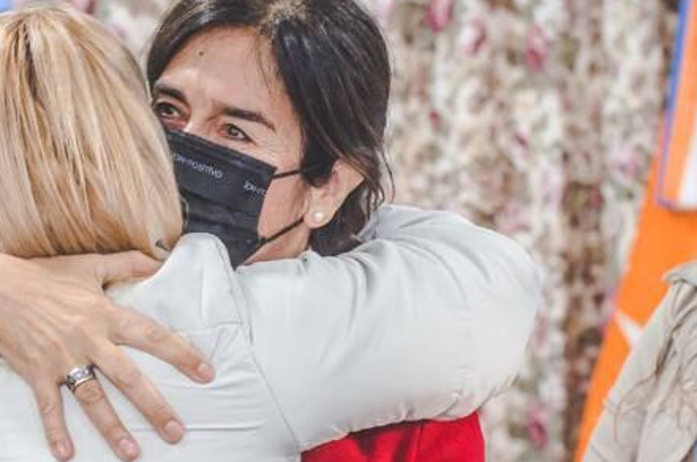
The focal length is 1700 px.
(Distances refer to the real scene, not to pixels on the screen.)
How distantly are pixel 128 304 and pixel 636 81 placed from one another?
2.68m

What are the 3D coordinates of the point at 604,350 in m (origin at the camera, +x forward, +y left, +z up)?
(3.66, -0.54, -0.25)

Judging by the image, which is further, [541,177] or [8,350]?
[541,177]

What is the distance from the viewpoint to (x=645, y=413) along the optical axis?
6.12 feet

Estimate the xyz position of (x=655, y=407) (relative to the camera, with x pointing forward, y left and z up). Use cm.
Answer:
(185, -33, -19)

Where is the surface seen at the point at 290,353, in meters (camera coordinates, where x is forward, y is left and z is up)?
(1.26, 0.04, -0.09)

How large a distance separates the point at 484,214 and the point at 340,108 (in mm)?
2139

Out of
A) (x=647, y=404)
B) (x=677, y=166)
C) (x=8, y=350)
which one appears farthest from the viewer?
(x=677, y=166)

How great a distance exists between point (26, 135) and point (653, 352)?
0.89 meters

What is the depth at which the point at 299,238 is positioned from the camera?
1713mm

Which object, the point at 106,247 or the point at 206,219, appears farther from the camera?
the point at 206,219

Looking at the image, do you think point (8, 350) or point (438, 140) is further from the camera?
point (438, 140)

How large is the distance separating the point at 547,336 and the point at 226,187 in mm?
2244

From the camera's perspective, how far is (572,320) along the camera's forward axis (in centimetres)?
378

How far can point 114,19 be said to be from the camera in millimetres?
3761

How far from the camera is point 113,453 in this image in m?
1.21

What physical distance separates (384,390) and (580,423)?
2.53m

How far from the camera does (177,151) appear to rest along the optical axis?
5.20 feet

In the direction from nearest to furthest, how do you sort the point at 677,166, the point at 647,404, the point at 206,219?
the point at 206,219
the point at 647,404
the point at 677,166

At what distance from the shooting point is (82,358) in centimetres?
121

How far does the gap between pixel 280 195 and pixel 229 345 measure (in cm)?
43

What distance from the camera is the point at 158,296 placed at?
4.12 ft

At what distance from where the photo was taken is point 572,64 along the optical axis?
3813 millimetres
